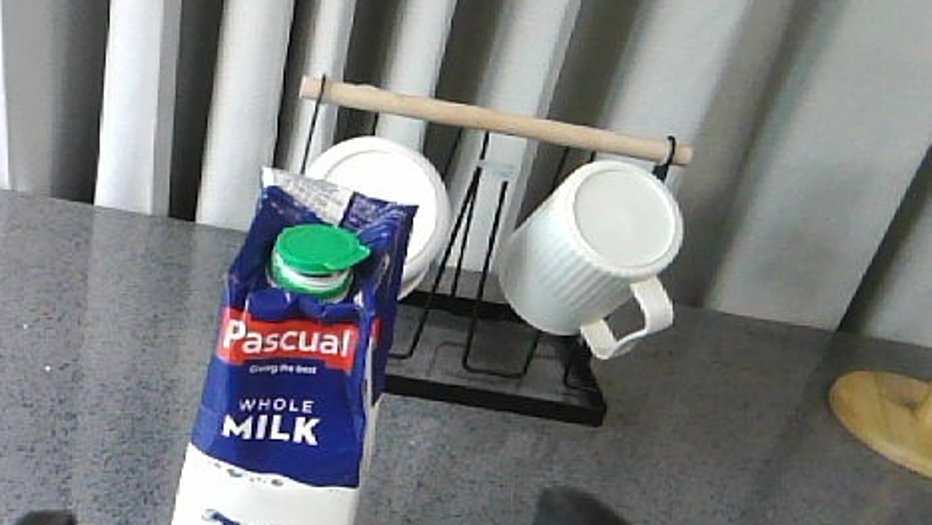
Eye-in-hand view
width (the cup) (inches): 4.5
